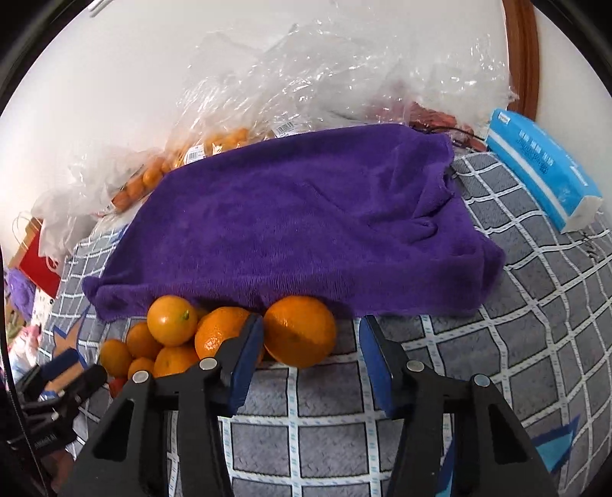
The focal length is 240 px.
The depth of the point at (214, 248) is 206 mm.
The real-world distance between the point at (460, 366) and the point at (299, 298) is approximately 102 mm.
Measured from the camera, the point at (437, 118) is 250 mm away.
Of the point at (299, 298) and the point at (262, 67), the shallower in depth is the point at (299, 298).
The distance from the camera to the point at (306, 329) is 115 mm.
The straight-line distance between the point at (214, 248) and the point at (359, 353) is 155 mm.
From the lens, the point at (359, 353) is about 129 mm away.
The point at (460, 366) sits 104 mm from the camera.
